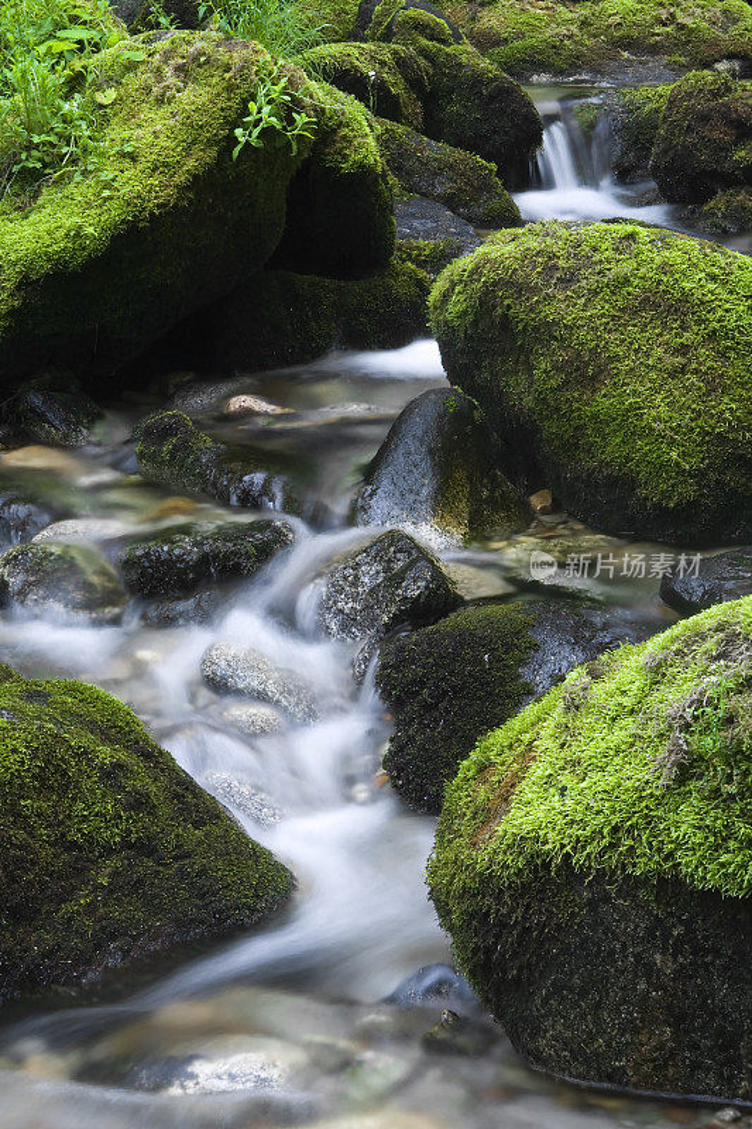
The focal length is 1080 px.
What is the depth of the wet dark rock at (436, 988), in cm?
291.0
